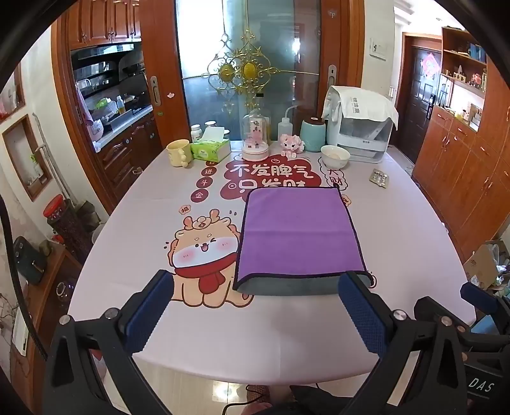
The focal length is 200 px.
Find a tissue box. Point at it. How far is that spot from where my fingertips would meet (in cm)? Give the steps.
Where the fingertips would meet: pixel (253, 267), depth ≈ 13.1 cm
Tissue box: pixel (204, 150), depth ≈ 70.9 cm
Ahead = object depth − fingertip depth = 70.9 − 13.1 = 57.8 cm
Right of the fingertips ≈ -18.8 cm
Down from the fingertips ≈ -28.7 cm
Distance = √(ahead² + right² + down²) = √(57.8² + (-18.8)² + (-28.7)²) = 67.2 cm
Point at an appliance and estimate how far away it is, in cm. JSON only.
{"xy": [362, 117], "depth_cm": 56.1}
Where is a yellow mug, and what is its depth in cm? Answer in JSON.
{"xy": [179, 150], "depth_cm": 66.0}
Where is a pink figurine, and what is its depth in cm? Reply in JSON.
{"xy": [291, 144], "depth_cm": 71.5}
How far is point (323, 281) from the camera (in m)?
0.364
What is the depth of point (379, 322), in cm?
6.1
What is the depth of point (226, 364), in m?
0.270
